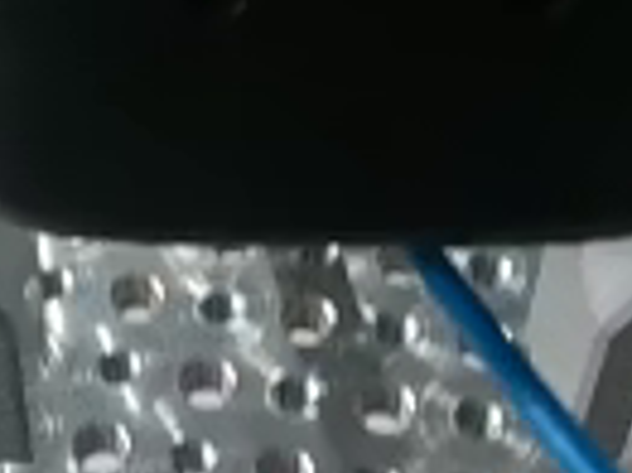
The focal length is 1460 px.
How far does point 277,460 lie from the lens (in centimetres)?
22.1

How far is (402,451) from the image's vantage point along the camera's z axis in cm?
22.3

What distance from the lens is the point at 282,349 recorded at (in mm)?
233

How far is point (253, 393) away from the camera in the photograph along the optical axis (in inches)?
8.98

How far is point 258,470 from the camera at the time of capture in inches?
8.66

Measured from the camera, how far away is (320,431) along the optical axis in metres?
0.224

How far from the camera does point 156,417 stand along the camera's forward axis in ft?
0.736

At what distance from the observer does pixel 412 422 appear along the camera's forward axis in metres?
0.226

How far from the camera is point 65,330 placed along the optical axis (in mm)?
233
